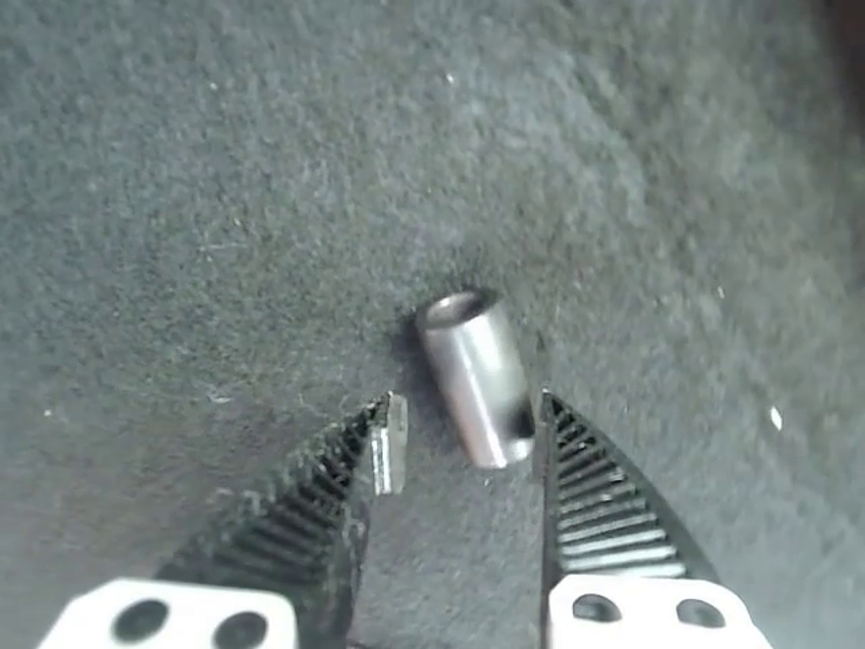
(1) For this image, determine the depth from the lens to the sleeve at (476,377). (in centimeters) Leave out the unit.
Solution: 11.9
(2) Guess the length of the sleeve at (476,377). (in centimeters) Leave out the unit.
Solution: 3.8
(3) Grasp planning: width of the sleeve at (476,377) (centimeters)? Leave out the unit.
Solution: 1.8
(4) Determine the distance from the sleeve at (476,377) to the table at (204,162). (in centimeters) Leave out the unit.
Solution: 6.8
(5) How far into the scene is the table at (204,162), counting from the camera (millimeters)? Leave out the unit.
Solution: 120
